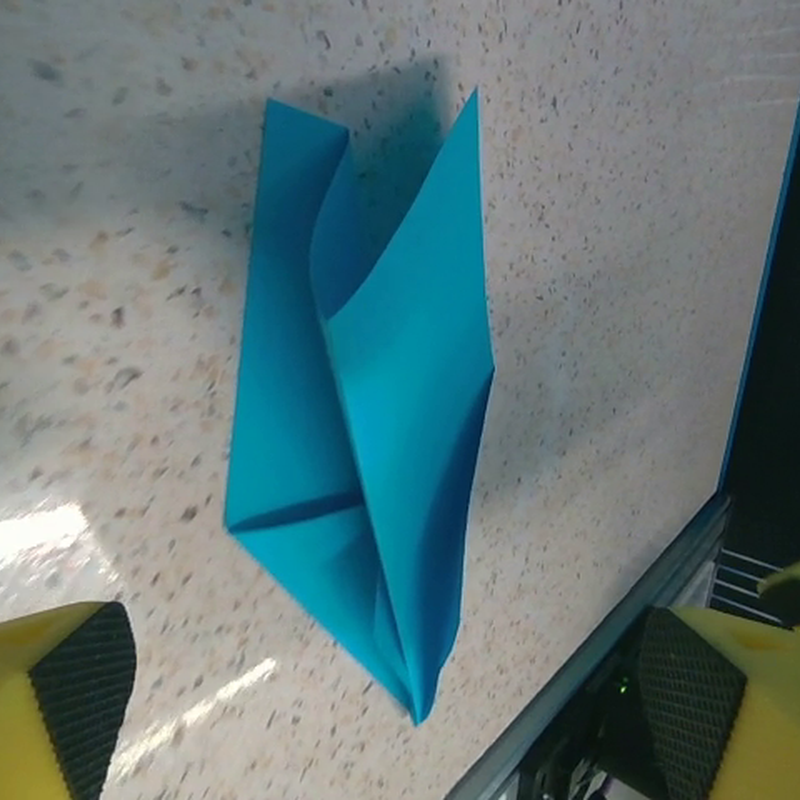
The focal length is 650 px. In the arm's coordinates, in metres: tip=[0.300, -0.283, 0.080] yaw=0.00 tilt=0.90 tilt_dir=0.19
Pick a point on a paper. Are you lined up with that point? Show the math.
Paper: at (334, 449)
Going straight down, the gripper lands at: (132, 496)
Error right in the picture ≈ 0.058 m
Error up in the picture ≈ -0.008 m, after correcting for the viewing angle (in raw pixels, the point is above the landing spot)
Picture right, in the arm's axes = (cos(yaw), sin(yaw)) = (cos(0.00), sin(0.00)) = (1.000, 0.000)
Picture up, in the arm's axes = (-sin(yaw), cos(yaw)) = (0.000, 1.000)
Move = error right * picture right + error up * picture up = 0.058 * (1.000, 0.000) + (-0.008) * (0.000, 1.000) = (0.058, -0.008) m
New position = tip + move = (0.300, -0.283) + (0.058, -0.008) = (0.358, -0.291) m
Distance to move = sqrt(0.058^2 + (-0.008)^2) = 0.059 m
Lined up (within 0.02 m)? 0.059 >= 0.02, so no
